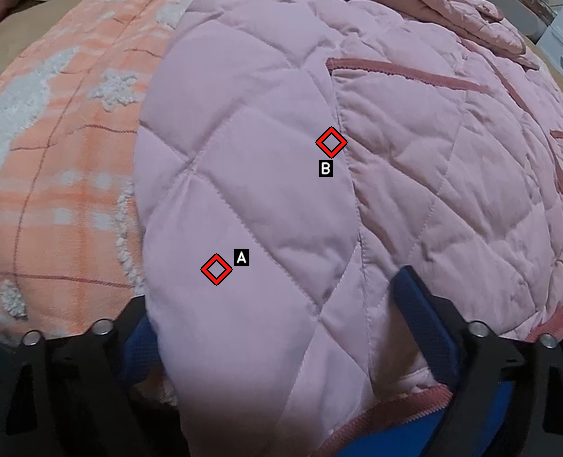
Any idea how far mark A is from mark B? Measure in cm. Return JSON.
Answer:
{"value_cm": 6.4}
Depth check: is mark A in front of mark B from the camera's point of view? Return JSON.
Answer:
{"value": true}
